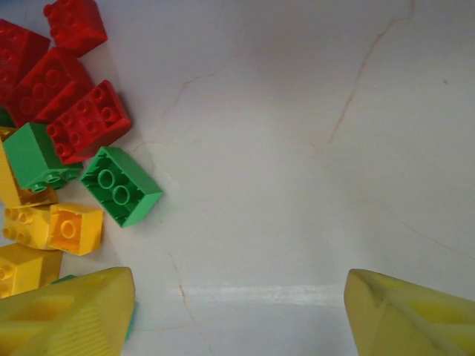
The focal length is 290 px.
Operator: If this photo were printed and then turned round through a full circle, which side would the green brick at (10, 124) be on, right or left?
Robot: left
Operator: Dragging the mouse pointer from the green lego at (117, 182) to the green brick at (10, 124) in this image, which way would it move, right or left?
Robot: left
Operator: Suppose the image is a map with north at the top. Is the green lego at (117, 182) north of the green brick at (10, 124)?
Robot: no
